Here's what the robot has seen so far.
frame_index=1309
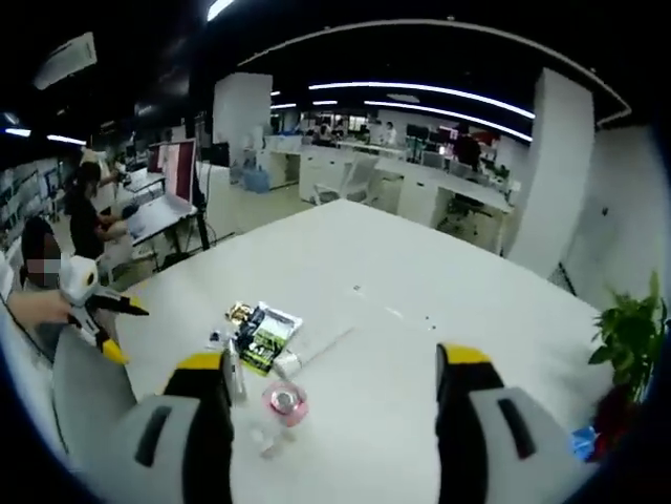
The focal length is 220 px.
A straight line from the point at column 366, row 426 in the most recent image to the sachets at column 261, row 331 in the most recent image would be 28cm long.
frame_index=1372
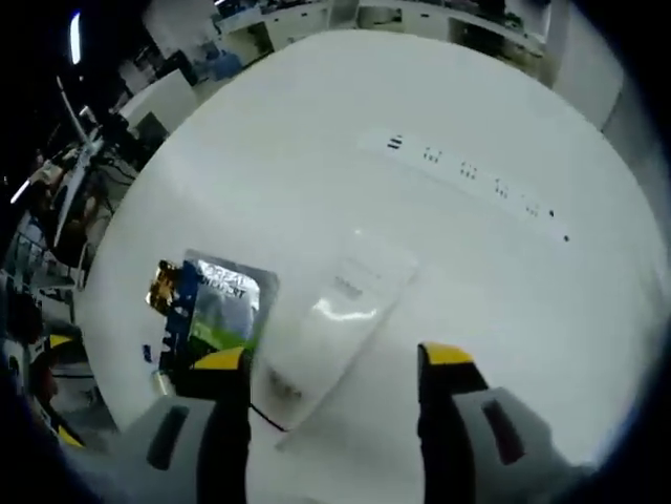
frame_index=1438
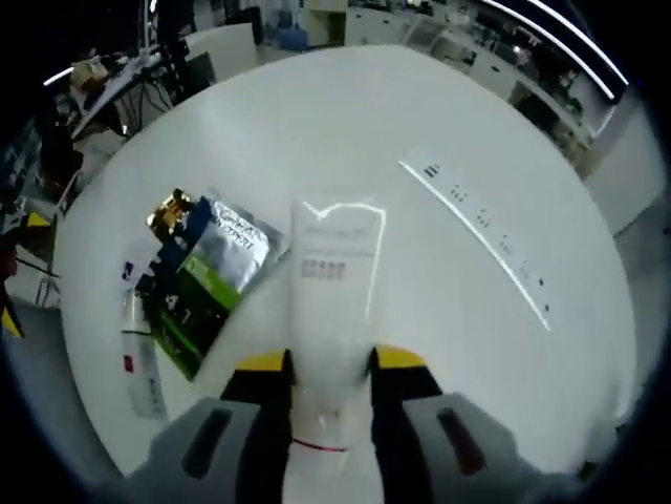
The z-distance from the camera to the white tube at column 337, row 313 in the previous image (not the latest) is 16cm.
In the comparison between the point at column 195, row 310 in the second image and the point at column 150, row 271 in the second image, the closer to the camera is the point at column 195, row 310 in the second image.
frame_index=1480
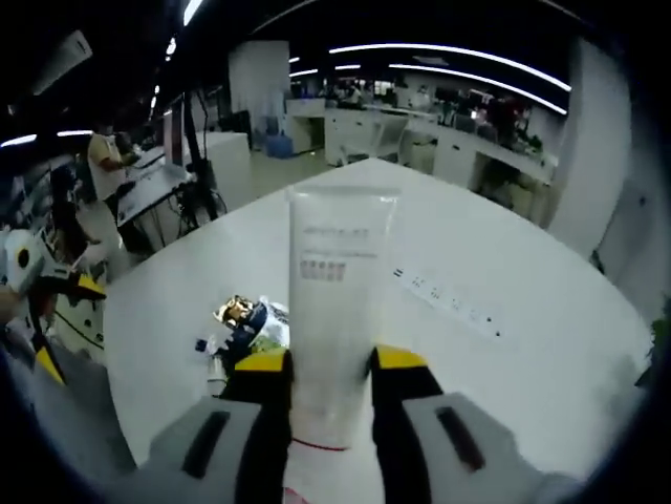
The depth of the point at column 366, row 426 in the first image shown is 27cm.
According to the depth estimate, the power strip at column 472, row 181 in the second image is 18cm from the camera.
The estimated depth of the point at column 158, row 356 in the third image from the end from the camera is 17cm.
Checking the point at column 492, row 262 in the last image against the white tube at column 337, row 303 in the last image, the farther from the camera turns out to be the point at column 492, row 262 in the last image.
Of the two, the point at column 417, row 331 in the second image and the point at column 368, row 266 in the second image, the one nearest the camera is the point at column 417, row 331 in the second image.
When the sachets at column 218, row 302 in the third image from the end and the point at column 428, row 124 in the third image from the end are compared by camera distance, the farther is the point at column 428, row 124 in the third image from the end.
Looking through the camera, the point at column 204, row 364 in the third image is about 14cm away.
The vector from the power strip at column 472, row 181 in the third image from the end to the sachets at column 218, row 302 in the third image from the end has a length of 27cm.
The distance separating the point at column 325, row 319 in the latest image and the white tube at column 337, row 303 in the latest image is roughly 1cm.
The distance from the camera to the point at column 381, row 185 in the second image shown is 19cm.
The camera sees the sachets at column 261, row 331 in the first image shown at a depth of 43cm.
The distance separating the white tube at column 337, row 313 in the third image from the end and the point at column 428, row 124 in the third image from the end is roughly 23cm.
